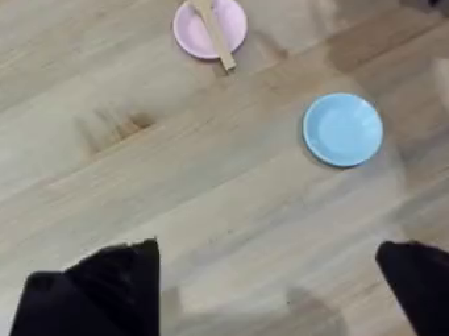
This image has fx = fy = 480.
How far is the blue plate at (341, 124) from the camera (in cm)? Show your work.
Physical size ≈ 7.9 cm
Edges: (303, 130), (382, 130)
Apparent size = 382 - 303 = 79 px
Distance from the camera = focal length × physical size / apparent size = 480 × 7.9 / 79 = 48.0 cm
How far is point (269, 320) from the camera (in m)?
0.458
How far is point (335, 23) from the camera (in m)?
0.525
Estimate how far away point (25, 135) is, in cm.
51.2
